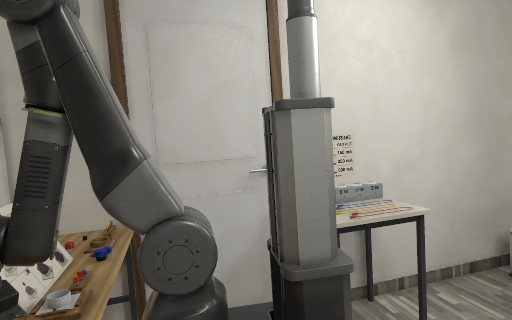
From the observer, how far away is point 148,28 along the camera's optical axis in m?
1.73

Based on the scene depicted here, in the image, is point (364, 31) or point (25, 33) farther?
point (364, 31)

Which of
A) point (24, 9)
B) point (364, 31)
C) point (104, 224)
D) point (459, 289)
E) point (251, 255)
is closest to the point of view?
point (24, 9)

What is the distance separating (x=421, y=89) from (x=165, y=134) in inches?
72.67

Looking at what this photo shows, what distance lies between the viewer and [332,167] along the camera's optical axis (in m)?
0.49

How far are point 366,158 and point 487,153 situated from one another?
112.3 centimetres

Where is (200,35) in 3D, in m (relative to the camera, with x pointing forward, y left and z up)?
(1.811, 0.323, 0.725)

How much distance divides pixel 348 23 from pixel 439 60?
2.616ft

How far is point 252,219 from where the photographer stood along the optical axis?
1954 millimetres

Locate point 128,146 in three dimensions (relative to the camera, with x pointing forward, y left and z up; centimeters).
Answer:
(45.2, 18.6, 2.0)

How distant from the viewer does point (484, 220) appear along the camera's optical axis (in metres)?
2.52

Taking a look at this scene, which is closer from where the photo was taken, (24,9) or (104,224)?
(24,9)

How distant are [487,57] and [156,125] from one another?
8.378ft

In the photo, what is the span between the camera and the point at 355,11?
6.911ft

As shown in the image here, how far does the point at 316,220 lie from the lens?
0.48 m

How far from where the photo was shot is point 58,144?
0.44 m

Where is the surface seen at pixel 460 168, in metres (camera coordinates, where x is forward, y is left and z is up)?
(2.425, -1.595, -0.066)

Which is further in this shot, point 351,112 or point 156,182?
point 351,112

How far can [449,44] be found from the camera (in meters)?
2.34

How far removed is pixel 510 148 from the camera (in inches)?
100.79

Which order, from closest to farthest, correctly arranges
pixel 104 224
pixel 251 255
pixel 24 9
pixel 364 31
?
pixel 24 9, pixel 104 224, pixel 251 255, pixel 364 31

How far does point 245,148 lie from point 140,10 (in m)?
0.97

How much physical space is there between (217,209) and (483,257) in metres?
2.25
